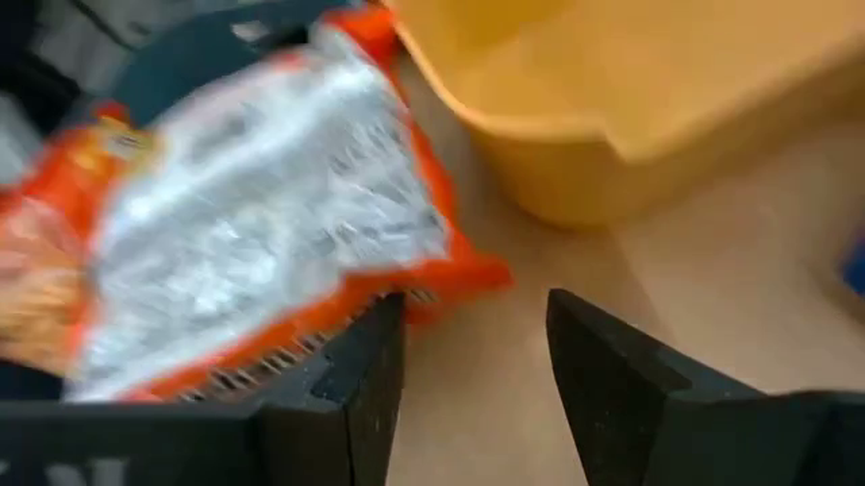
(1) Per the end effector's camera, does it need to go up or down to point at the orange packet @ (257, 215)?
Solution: up
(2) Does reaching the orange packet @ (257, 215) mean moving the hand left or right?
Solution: left
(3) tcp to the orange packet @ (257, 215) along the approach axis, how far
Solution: approximately 2.6 cm
